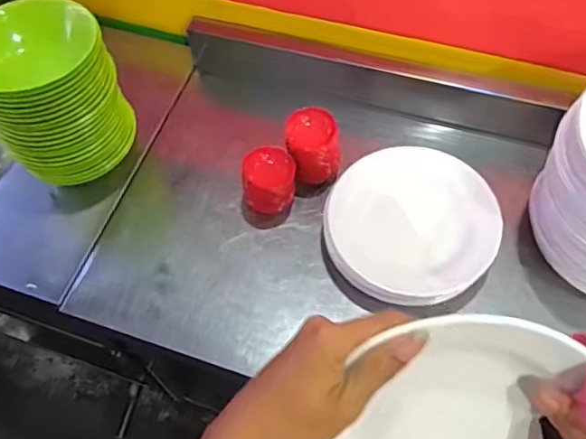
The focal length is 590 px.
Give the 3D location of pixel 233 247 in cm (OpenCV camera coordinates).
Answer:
(-8.6, 4.0, 86.2)

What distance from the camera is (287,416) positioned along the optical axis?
371mm

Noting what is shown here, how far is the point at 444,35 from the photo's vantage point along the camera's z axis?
892 mm

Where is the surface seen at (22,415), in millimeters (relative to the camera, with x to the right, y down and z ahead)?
(-785, 570, 1725)

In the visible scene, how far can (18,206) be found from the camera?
103.1cm

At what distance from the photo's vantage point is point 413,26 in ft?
2.94

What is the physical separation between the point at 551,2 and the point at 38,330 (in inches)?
57.61

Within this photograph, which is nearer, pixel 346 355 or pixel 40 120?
pixel 346 355

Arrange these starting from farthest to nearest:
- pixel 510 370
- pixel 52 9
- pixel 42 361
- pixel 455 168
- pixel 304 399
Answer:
pixel 42 361 → pixel 455 168 → pixel 52 9 → pixel 510 370 → pixel 304 399

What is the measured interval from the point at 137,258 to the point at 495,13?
0.62m

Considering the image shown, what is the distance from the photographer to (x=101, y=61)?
76.7cm

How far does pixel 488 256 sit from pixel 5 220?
799 millimetres

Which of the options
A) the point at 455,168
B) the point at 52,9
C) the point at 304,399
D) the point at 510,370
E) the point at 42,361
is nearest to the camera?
the point at 304,399

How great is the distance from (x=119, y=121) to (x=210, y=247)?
0.738 feet

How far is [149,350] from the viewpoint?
4.667 ft

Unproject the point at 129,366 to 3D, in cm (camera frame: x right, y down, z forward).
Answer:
(-39.1, 35.1, 142.6)

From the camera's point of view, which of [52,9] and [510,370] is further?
[52,9]

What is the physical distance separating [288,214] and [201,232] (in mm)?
134

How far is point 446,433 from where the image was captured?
0.44m

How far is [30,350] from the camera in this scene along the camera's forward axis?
5.448 feet

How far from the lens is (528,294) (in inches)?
32.01

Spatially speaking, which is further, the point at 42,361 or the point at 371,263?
the point at 42,361

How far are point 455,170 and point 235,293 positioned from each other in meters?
0.35
